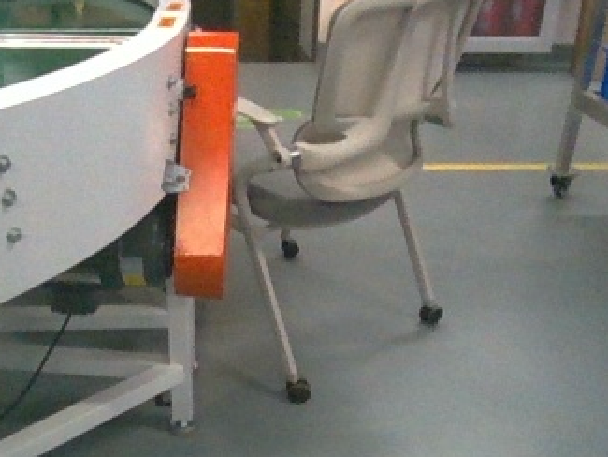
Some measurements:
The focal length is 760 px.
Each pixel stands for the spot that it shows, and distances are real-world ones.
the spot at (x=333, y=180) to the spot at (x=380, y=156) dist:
16 centimetres.
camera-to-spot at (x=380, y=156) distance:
170 centimetres.
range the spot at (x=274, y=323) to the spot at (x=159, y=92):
70 centimetres.
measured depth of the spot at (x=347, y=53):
143 centimetres.
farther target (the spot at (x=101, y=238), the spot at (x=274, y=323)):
The spot at (x=274, y=323).
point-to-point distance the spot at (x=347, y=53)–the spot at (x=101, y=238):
63 centimetres.
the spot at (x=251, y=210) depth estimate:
166 centimetres.
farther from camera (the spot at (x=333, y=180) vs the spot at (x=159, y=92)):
The spot at (x=333, y=180).
